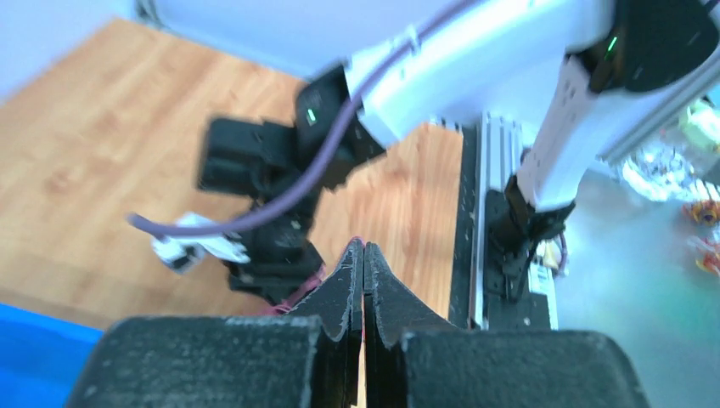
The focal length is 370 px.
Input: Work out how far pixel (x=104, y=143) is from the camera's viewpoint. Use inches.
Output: Roughly 20.8 in
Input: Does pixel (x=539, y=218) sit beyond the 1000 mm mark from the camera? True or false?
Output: False
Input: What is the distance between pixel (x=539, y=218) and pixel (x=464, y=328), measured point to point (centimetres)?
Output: Roughly 18.1 cm
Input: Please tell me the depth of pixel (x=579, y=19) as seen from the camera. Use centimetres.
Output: Roughly 24.3 cm
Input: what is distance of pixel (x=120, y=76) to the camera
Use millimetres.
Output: Roughly 606 mm
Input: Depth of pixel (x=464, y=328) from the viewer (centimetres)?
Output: Roughly 50.6 cm
